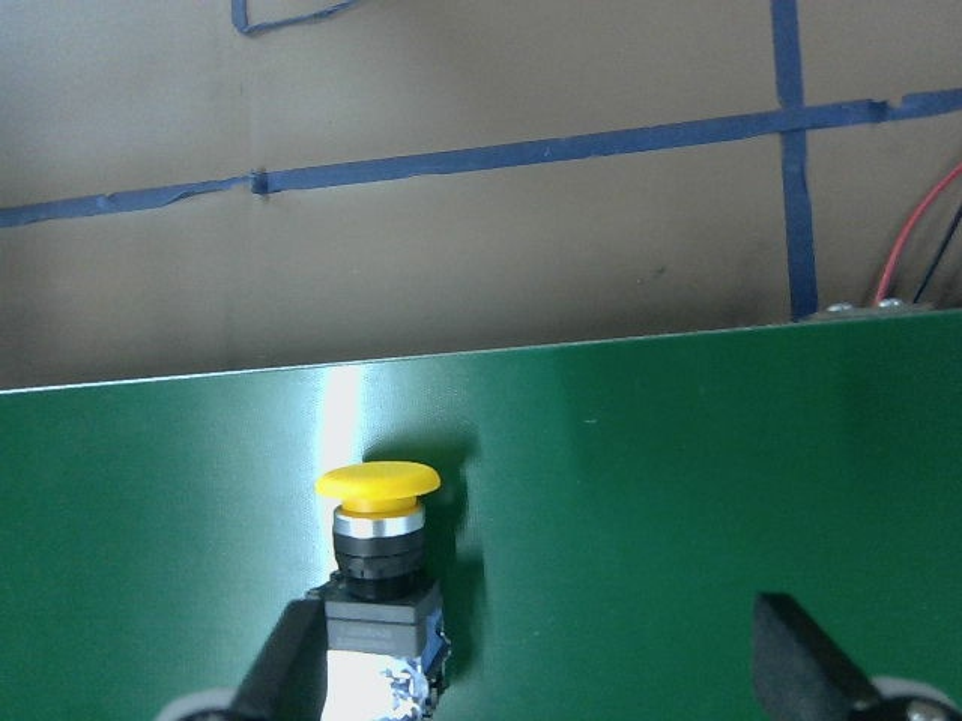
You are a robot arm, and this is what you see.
The alignment correction needed for the yellow-capped push button in the end effector's frame is 0.044 m to the left and 0.010 m up.
The gripper's remaining advance to be level with the yellow-capped push button is 0.064 m.
